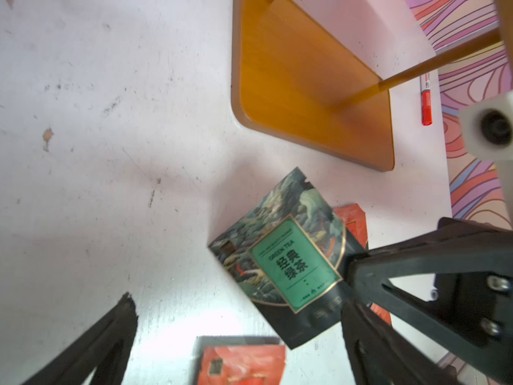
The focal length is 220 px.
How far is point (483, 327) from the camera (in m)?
0.114
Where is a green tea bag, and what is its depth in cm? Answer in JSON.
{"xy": [289, 263], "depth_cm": 14.0}
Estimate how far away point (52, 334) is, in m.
0.099
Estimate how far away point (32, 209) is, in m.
0.099
